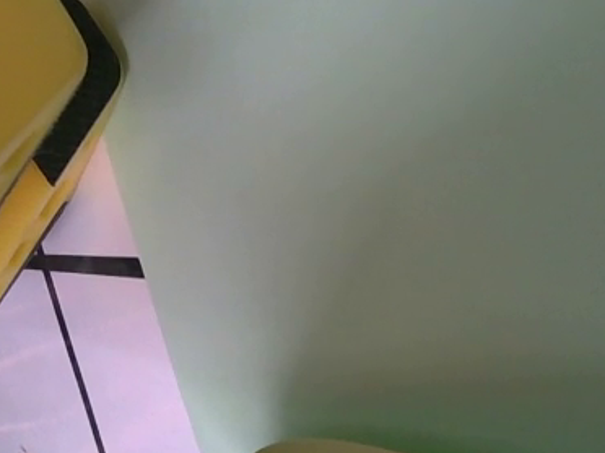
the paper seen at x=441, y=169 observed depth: 6.8 cm
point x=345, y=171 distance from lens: 7.6 cm
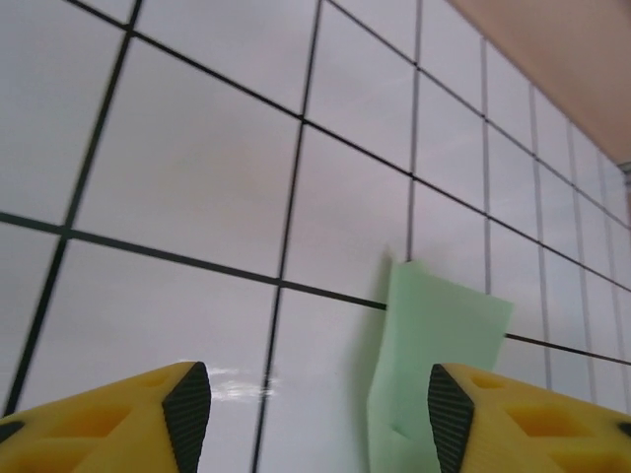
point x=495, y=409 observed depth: 6.8 cm
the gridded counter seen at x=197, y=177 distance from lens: 18.9 cm
